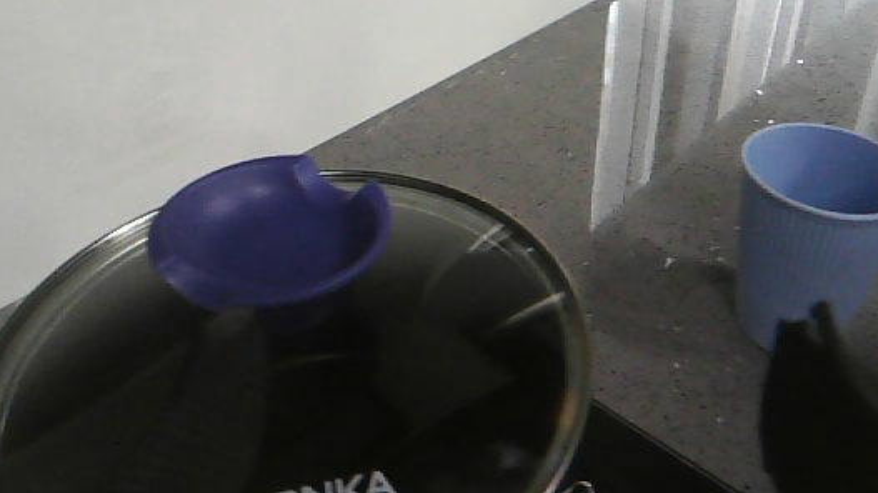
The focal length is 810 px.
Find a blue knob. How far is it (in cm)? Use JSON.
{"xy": [272, 225], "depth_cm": 23.3}
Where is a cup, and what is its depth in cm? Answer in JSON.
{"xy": [820, 222], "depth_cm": 38.5}
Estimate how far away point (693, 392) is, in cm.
41.2
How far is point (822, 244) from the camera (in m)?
0.393
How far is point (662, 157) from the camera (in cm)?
59.1
